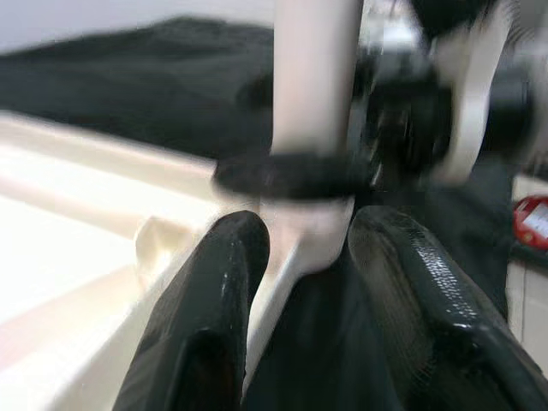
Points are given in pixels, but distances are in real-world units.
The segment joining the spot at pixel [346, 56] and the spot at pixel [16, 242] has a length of 8.2 inches.
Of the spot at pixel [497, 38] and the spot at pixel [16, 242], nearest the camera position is the spot at pixel [497, 38].
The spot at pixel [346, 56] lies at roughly 5.5 inches from the camera.
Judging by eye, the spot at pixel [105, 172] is 9.3 inches from the camera.
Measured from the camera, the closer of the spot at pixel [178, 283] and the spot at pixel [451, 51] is the spot at pixel [178, 283].
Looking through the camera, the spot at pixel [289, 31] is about 5.4 inches away.
